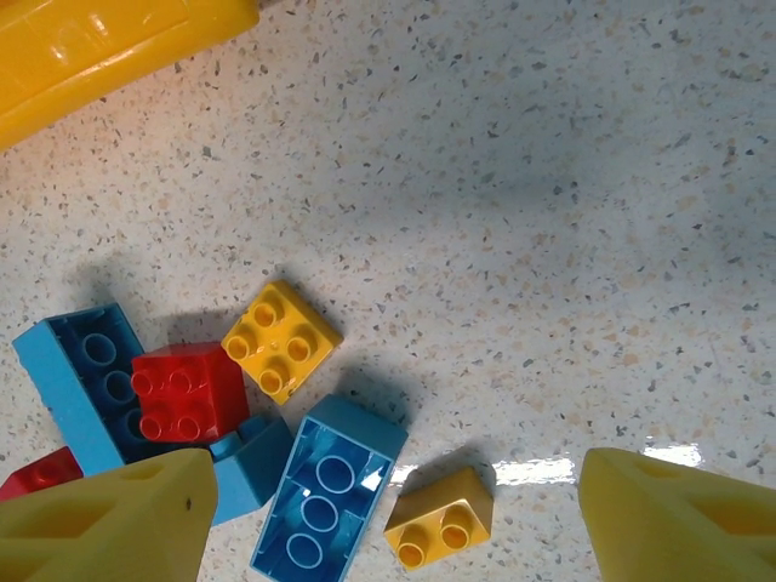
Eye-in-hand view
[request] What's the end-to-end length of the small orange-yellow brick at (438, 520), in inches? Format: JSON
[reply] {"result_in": 1.4}
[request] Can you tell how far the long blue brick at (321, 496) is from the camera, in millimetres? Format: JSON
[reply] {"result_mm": 152}
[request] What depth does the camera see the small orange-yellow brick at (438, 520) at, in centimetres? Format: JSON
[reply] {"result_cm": 14.7}
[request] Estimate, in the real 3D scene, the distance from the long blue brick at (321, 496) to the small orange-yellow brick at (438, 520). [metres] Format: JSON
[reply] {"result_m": 0.038}
